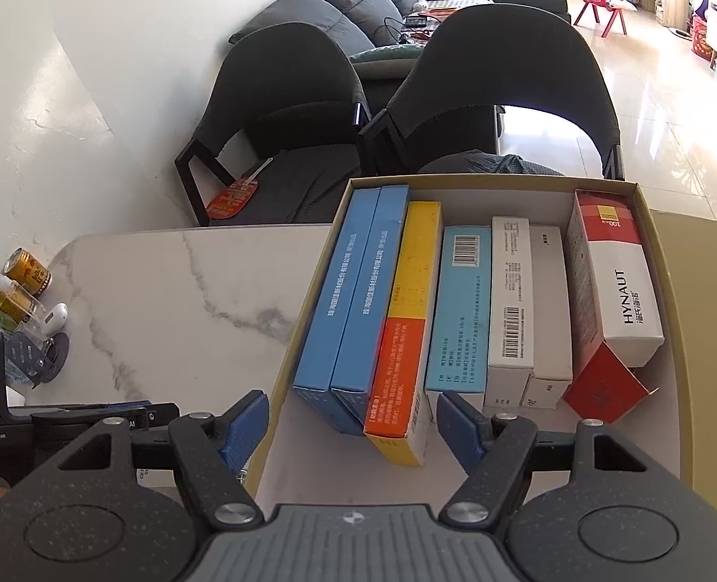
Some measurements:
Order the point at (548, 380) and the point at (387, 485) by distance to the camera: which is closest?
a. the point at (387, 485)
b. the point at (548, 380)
b
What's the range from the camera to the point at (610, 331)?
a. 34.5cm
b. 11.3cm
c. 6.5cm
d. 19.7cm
d
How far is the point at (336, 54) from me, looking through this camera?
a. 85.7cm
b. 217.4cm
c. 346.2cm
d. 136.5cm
a
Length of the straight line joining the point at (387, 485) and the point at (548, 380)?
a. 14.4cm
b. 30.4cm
a
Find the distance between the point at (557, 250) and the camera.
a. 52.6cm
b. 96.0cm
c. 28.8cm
c
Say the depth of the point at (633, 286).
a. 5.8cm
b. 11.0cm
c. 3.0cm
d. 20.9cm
d
